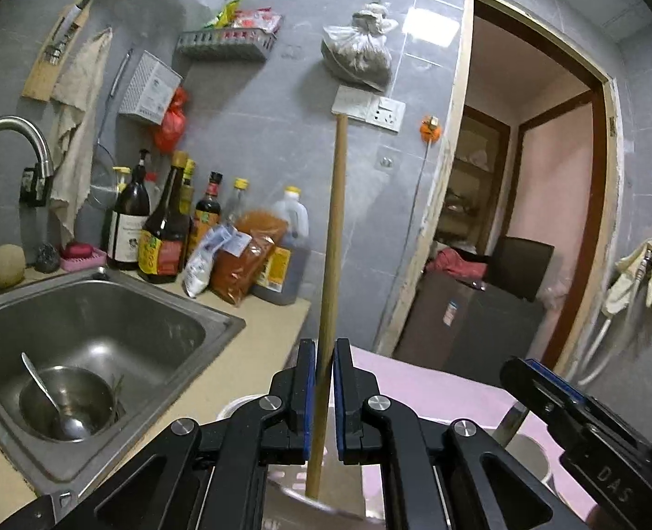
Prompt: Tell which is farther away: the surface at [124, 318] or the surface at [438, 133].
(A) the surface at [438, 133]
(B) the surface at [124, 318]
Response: A

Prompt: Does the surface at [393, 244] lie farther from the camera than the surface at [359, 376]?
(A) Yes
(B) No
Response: A

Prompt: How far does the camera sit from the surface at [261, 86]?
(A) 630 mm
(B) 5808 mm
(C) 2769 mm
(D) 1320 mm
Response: A

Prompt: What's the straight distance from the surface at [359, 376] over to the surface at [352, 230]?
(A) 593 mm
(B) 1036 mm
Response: A

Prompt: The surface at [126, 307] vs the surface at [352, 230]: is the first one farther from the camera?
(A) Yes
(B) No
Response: B

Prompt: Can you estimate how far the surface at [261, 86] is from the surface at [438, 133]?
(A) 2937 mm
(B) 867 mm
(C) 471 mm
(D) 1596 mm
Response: C

